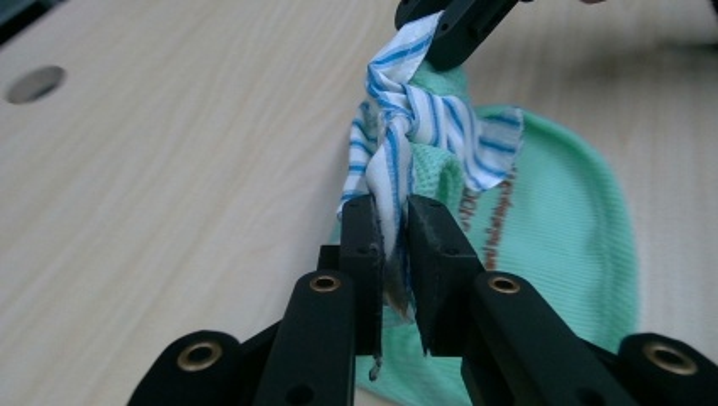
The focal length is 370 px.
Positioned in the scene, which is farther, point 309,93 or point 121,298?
point 309,93

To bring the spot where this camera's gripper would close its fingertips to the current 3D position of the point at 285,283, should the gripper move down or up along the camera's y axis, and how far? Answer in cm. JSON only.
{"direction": "down", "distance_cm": 3.4}

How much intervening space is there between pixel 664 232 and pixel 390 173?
17.2cm

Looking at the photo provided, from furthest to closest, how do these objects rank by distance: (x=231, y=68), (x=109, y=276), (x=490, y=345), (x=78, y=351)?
(x=231, y=68) → (x=109, y=276) → (x=78, y=351) → (x=490, y=345)

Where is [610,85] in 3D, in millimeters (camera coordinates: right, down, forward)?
(170, -80, 246)

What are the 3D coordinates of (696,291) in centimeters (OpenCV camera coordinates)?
(15.7, 4.1, 17.0)

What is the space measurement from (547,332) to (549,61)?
266mm

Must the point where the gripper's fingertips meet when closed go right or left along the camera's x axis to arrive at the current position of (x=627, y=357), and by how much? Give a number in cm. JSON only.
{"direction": "right", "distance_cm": 3.0}

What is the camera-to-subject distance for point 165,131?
0.27 m

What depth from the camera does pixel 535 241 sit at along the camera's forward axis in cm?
19.1

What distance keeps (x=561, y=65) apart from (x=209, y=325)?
284 mm

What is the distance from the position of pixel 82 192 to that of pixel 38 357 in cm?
10.5

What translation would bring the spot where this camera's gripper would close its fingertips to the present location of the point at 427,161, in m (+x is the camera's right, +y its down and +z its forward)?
(0.012, -0.020, 0.001)

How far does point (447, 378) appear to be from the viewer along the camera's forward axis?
0.509ft

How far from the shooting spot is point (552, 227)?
19.5 cm

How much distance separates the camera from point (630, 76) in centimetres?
24.9

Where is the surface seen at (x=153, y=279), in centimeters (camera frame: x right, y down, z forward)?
(-11.3, 4.2, 20.1)

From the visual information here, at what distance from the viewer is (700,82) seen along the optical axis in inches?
9.44

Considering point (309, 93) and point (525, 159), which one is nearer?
point (525, 159)

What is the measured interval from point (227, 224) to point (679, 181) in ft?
0.84

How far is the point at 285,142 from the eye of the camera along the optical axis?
24.6 centimetres

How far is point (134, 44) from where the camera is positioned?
1.090 ft

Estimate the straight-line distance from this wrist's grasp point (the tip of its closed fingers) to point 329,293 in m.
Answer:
0.05

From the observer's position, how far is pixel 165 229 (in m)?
0.22

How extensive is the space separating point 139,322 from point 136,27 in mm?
296

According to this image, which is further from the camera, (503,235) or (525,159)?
(525,159)

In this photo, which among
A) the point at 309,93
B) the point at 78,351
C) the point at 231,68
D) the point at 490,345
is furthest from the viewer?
the point at 231,68
